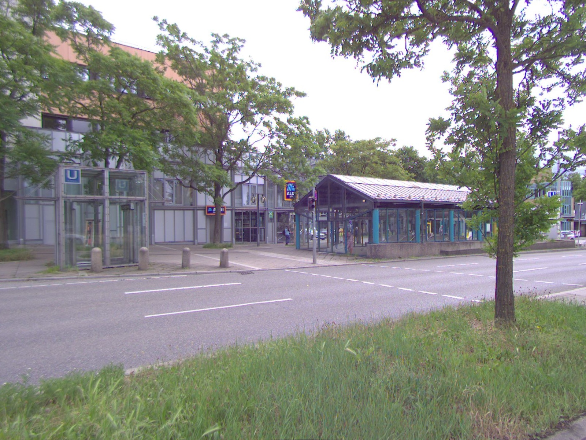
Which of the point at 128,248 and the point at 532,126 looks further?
the point at 128,248

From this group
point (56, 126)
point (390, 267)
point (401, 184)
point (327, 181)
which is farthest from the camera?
point (56, 126)

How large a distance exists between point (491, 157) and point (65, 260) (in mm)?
13891

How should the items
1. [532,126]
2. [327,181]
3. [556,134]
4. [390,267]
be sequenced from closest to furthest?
[532,126] < [556,134] < [390,267] < [327,181]

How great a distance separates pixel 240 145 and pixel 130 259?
11515mm

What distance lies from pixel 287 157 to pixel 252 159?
3.76m

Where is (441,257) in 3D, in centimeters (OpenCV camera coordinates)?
(763, 187, 1825)

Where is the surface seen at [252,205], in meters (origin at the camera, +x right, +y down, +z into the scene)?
(-3.60, -1.27, 32.79)

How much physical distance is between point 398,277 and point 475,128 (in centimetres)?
723

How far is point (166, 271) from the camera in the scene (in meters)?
12.7

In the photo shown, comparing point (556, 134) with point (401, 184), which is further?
point (401, 184)

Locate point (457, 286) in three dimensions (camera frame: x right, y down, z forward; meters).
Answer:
(4.11, 1.58, 8.81)

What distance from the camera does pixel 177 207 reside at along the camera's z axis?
95.3 ft

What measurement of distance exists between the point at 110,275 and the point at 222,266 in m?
3.79

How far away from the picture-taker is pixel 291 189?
34.9 m

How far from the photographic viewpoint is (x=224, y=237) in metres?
31.3

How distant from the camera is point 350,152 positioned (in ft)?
100

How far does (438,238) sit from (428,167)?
18.8 metres

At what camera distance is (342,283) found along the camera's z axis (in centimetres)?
955

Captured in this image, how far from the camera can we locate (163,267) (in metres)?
13.2

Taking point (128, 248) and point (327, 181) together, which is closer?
point (128, 248)

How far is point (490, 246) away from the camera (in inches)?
174

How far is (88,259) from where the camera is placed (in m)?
12.5
